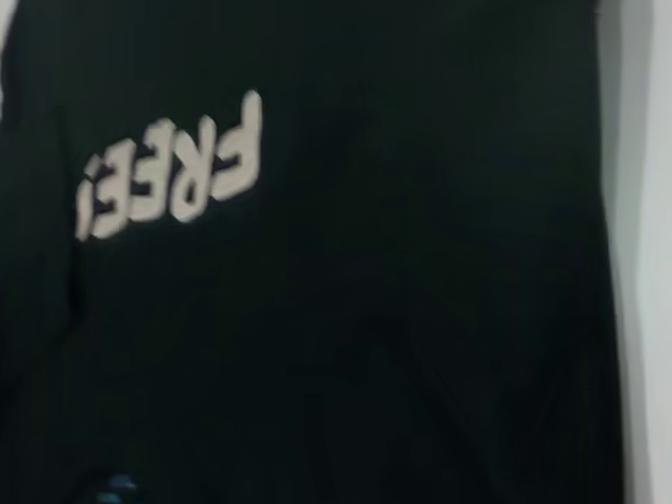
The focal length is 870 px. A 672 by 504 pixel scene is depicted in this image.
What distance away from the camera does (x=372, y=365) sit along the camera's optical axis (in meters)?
0.305

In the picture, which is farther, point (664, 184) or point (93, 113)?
point (93, 113)

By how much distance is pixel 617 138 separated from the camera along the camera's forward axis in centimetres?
26.0

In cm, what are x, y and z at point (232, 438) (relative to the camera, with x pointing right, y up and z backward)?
(-4.2, -7.6, -35.7)

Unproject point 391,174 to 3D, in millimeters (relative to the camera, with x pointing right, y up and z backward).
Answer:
(20, 28, -320)

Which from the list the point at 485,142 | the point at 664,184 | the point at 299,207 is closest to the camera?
the point at 664,184

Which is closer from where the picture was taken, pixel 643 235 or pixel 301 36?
pixel 643 235

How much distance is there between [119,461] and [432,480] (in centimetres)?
19.8

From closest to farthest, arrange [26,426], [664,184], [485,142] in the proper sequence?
[664,184] < [485,142] < [26,426]

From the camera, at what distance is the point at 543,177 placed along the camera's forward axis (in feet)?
0.878

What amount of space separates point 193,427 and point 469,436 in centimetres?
15.2

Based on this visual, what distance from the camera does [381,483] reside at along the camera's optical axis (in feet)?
0.951

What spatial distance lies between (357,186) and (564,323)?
10.8cm

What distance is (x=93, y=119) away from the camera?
1.750ft

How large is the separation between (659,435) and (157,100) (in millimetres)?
331

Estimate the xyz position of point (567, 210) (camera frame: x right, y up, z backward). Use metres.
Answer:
(0.067, 0.012, -0.258)

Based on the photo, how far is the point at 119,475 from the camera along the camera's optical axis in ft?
1.365

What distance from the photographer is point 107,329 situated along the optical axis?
17.95 inches

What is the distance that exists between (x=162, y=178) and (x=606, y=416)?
0.278 m

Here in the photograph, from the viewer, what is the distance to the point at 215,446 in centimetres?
36.5

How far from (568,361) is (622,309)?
21 millimetres

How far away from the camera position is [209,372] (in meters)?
0.379

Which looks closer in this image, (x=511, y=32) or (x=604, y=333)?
(x=604, y=333)
